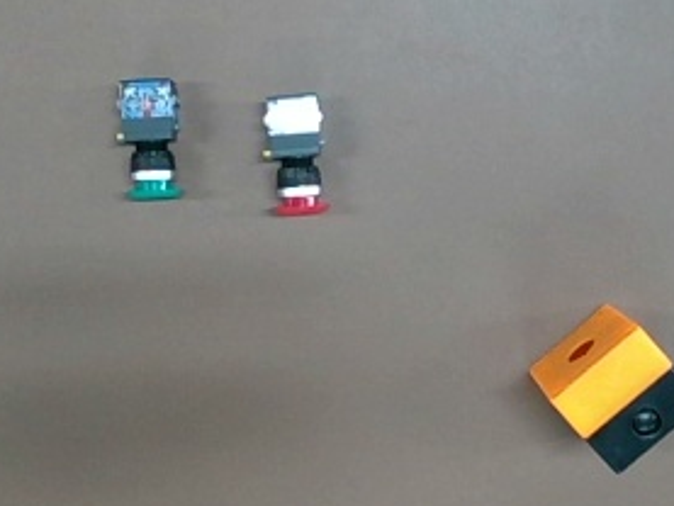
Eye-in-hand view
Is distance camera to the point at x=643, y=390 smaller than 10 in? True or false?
false

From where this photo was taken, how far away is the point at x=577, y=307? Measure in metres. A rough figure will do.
0.65

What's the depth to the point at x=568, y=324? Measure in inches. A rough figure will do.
26

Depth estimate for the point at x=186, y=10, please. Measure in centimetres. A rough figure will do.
62

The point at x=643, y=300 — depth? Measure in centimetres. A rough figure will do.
65

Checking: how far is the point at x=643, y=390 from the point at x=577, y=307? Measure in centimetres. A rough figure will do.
9

